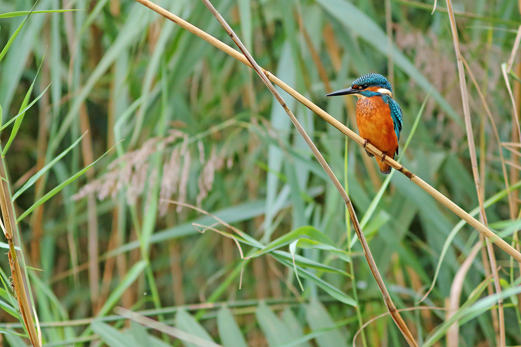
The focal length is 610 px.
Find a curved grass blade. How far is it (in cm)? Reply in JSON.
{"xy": [390, 176], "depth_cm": 73.3}
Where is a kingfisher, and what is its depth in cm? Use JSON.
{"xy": [376, 115], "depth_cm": 83.9}
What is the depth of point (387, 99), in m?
0.849
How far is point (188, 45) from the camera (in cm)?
105.3
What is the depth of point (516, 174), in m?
1.082
